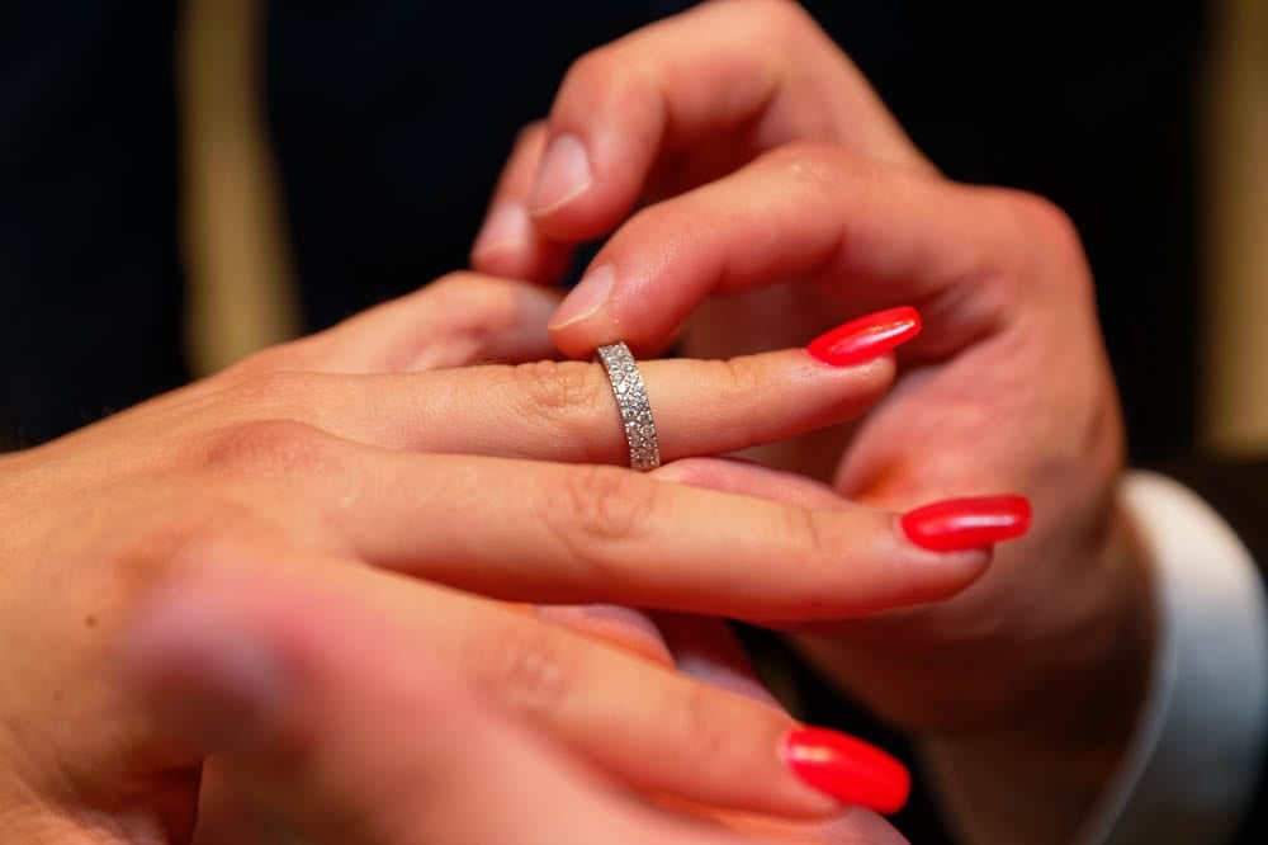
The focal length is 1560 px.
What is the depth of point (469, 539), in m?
0.20
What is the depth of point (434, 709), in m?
0.17
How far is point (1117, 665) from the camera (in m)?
0.29
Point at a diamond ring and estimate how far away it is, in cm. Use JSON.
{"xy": [632, 405], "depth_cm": 21.6}
